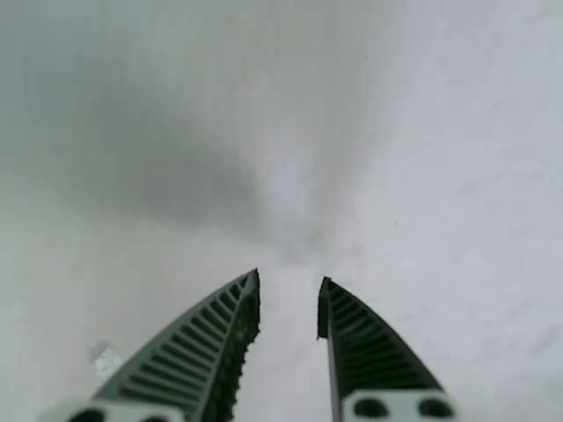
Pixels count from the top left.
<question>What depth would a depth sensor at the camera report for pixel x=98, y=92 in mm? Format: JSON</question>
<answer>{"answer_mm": 131}</answer>
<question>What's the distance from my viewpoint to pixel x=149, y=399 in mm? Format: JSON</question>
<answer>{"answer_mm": 80}</answer>
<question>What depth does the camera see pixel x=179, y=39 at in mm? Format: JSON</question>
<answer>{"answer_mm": 125}</answer>
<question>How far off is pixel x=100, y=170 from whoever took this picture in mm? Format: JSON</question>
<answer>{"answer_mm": 141}</answer>
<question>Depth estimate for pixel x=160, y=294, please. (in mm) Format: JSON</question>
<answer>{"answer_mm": 160}</answer>
